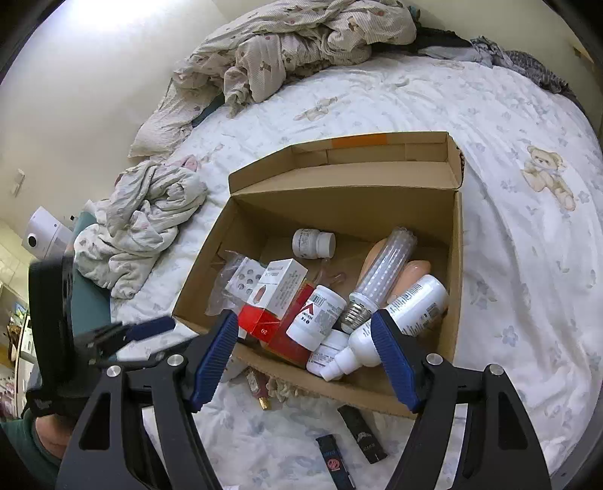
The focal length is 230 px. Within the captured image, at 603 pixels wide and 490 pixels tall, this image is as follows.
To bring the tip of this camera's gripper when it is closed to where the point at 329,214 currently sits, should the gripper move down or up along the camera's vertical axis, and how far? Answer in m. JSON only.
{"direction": "up", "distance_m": 0.079}

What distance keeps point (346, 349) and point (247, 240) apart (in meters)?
0.22

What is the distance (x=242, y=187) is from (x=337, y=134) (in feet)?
0.79

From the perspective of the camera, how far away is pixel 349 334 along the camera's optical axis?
0.692 ft

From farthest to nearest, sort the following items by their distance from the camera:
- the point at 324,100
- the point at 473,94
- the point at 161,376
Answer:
the point at 324,100 → the point at 473,94 → the point at 161,376

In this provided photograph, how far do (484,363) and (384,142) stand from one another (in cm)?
33.6

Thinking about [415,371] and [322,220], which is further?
[322,220]

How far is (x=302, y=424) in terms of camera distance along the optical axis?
20.5 cm

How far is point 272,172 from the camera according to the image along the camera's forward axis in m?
0.38

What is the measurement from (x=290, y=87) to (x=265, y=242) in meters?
0.79

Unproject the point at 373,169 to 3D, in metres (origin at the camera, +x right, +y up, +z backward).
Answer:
(0.093, 0.107, -0.281)

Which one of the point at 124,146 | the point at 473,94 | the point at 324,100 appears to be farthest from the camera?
the point at 124,146

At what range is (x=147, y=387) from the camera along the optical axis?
5.8 centimetres

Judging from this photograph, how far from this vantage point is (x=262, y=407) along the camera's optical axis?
227mm

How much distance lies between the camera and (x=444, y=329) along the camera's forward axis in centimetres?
15.2

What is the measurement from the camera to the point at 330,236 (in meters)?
0.28

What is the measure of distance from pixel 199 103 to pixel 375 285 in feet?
4.83

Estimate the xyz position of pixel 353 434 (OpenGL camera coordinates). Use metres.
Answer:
(0.051, -0.183, -0.176)

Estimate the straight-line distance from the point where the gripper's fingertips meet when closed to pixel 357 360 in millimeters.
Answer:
86

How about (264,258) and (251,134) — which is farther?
(251,134)

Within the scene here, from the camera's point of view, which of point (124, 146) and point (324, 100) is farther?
point (124, 146)

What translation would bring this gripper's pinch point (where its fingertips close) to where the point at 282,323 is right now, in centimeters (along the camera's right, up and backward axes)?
(-2.1, -3.5, -9.2)

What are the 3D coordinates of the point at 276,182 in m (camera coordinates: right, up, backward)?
(-0.036, 0.095, -0.311)

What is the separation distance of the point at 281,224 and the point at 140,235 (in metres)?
0.37

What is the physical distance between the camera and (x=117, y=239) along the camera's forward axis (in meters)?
0.47

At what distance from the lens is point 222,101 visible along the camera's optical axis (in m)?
1.16

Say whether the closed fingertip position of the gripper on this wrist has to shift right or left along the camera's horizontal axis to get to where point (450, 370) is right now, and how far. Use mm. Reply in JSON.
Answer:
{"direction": "right", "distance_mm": 52}
